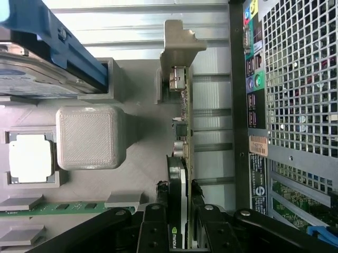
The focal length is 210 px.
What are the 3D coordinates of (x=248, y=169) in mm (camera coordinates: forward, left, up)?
(227, -88, -44)

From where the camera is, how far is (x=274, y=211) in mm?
225

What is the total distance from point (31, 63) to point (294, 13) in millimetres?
168

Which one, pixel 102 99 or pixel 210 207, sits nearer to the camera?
pixel 210 207

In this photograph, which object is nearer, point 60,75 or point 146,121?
point 60,75

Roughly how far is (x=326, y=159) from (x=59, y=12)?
0.939 feet

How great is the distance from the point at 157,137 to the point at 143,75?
7.1 centimetres

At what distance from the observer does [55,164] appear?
0.220 m

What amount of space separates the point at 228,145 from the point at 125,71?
14.5 centimetres

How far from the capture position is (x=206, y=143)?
243 mm

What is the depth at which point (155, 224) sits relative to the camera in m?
0.088

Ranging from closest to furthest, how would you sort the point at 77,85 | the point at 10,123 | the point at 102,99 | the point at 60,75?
the point at 60,75 → the point at 77,85 → the point at 102,99 → the point at 10,123

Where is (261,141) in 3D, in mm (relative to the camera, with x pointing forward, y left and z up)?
(198, -88, -13)

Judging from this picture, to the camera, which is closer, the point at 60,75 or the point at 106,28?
the point at 60,75

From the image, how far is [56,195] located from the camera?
0.756ft

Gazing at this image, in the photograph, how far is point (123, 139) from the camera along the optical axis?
102mm

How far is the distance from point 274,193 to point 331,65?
0.153 m

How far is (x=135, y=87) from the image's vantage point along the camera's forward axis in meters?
0.232

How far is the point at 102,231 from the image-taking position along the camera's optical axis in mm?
87

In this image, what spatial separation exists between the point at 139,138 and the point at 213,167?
0.093 metres

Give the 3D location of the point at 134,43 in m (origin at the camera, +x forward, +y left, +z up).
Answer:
(0.236, 0.040, 0.098)

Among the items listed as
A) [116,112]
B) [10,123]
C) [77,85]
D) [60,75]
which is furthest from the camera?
[10,123]

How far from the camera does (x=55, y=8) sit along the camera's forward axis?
0.233m
